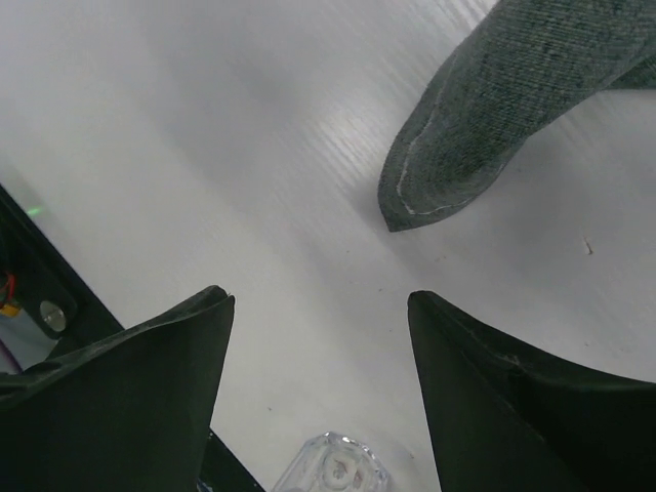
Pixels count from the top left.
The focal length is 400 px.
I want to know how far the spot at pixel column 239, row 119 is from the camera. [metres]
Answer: 0.223
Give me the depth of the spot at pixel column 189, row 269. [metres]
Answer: 0.277
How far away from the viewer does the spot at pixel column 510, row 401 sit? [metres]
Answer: 0.068
